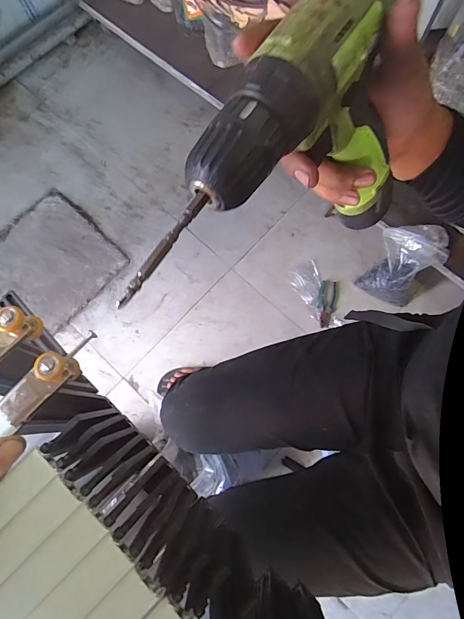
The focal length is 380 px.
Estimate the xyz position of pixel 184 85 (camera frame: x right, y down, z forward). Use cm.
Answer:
(-16.5, -78.5, 133.4)

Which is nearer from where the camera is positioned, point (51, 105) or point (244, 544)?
point (244, 544)

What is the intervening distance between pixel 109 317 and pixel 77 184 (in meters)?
0.512

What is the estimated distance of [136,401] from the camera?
3.860 feet

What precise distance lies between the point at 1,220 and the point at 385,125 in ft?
4.609

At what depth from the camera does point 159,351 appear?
3.968ft

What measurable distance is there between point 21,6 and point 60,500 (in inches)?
69.61

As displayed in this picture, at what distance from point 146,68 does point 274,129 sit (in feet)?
4.934

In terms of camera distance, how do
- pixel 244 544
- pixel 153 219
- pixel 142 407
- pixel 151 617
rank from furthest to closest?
pixel 153 219
pixel 142 407
pixel 244 544
pixel 151 617

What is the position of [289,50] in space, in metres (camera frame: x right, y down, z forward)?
(0.028, -0.127, 0.186)

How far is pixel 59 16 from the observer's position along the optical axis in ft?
4.630

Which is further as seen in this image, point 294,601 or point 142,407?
point 142,407

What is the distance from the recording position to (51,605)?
0.510 ft

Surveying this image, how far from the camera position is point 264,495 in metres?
0.608

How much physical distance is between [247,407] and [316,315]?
2.207ft

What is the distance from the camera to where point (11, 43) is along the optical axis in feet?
4.558

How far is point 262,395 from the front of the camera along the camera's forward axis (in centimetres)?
57.6

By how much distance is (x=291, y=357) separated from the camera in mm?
597

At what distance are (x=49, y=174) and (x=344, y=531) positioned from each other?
1.419 m

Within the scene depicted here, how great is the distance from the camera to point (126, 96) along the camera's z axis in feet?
4.633

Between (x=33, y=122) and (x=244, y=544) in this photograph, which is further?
(x=33, y=122)

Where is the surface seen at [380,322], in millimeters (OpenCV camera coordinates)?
(231, 20, 590)

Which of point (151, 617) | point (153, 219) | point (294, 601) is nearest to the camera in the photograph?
point (151, 617)
